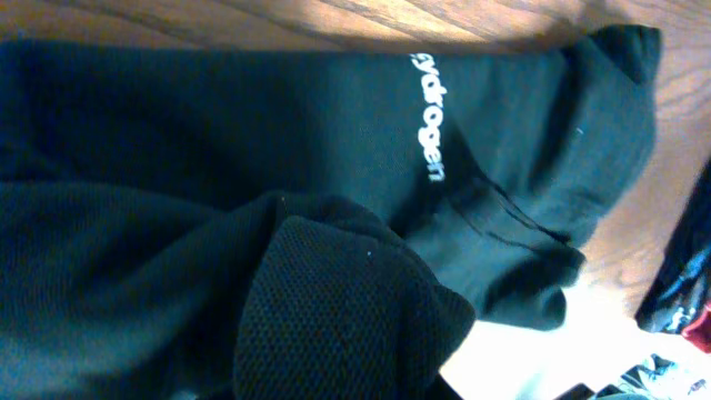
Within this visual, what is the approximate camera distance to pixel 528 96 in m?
0.179

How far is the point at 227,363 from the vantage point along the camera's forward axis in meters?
0.080

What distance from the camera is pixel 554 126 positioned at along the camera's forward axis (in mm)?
183

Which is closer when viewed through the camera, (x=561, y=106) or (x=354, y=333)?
(x=354, y=333)

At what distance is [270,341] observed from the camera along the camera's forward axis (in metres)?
0.059

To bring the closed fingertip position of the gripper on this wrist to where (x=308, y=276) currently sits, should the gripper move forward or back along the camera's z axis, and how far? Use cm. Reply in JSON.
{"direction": "back", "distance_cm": 2.7}

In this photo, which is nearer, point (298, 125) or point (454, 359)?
point (298, 125)

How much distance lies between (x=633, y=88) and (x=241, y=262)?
213 millimetres

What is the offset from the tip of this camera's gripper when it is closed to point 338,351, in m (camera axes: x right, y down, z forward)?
(-0.002, -0.009, -0.035)

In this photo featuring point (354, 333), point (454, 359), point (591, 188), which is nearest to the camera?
point (354, 333)

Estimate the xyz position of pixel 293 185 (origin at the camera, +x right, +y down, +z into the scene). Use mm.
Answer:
(-24, -6, 132)

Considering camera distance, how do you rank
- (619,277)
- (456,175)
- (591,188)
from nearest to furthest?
(456,175) < (591,188) < (619,277)

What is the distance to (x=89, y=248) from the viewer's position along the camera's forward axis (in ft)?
0.253

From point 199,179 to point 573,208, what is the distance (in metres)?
0.199

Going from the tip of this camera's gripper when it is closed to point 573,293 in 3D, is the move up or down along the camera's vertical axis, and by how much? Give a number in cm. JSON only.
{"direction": "down", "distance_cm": 6.5}

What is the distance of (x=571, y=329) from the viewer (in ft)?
1.371

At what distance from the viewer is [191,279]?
0.078m

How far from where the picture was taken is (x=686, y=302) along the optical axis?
1.614ft

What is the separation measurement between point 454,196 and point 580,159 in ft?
0.253

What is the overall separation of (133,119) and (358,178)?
0.256 ft

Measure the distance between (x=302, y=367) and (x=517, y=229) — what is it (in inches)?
6.60

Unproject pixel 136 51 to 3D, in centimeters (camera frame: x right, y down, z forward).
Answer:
(-6.6, -4.4, 10.6)

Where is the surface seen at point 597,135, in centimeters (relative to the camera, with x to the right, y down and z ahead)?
(12.3, -3.4, 18.5)

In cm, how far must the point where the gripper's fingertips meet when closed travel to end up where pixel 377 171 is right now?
7.0

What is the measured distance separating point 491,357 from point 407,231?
238mm

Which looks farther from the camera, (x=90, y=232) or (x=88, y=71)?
(x=88, y=71)

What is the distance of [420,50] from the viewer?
168 mm
